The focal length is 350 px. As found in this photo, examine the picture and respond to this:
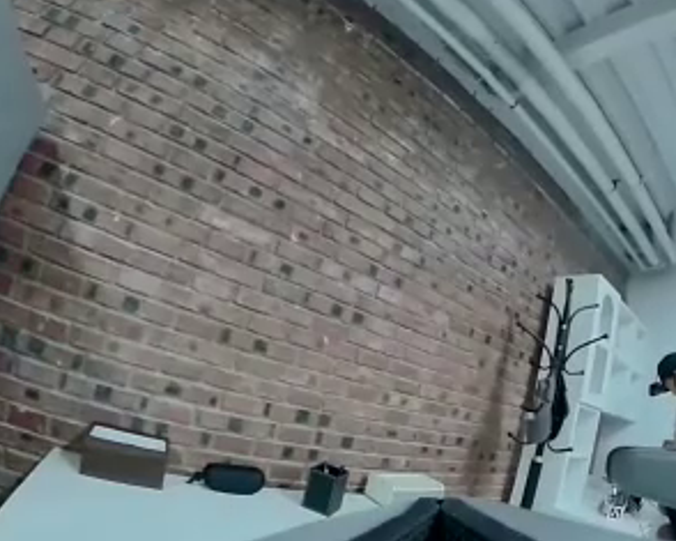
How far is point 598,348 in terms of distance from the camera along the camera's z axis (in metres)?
1.368

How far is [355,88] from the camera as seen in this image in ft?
4.146

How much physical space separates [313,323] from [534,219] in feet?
4.446

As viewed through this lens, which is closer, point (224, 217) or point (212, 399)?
point (212, 399)

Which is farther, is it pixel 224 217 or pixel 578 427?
pixel 578 427

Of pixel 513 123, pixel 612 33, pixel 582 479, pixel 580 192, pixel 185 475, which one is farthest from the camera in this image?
pixel 580 192

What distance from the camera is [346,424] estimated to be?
43.03 inches

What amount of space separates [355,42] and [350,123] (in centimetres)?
36.5

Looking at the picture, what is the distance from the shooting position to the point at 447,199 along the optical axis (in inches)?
55.39

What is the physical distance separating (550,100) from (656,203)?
62.55 inches

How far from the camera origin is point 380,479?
1.018 meters

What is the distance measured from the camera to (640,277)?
86.44 inches

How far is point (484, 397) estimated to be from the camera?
139.0 cm

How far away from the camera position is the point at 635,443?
1.565 metres

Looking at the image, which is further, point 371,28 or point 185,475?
point 371,28

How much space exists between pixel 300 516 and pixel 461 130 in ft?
5.285

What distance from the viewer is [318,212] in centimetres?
114.9

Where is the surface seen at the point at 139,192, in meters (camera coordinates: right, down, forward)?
(-0.533, -0.215, 0.931)

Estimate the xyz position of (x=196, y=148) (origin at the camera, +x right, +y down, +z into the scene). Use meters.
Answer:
(-0.408, -0.348, 1.009)

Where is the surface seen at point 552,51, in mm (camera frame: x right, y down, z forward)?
(808, -949, 1166)

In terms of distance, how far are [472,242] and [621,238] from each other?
153.4 cm

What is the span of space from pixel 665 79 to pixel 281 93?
1.911 meters

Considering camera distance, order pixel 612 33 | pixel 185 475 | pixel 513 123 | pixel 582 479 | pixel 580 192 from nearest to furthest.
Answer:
pixel 185 475
pixel 612 33
pixel 582 479
pixel 513 123
pixel 580 192
